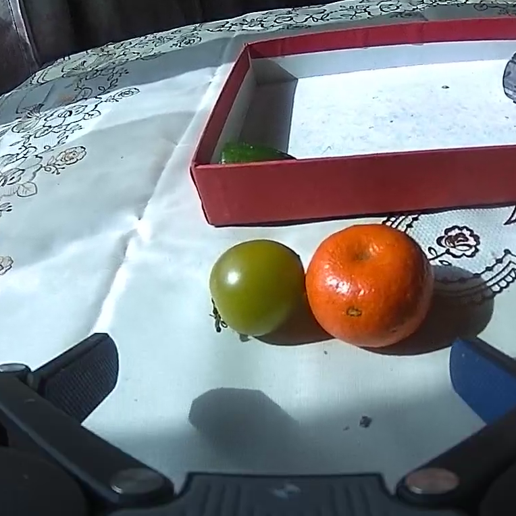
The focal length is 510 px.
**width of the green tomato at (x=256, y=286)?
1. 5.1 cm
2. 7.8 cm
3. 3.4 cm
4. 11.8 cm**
3.

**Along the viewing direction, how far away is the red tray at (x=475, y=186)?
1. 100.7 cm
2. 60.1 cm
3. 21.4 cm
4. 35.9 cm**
3.

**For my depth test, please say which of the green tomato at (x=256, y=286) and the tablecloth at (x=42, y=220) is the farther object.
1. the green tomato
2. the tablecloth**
2.

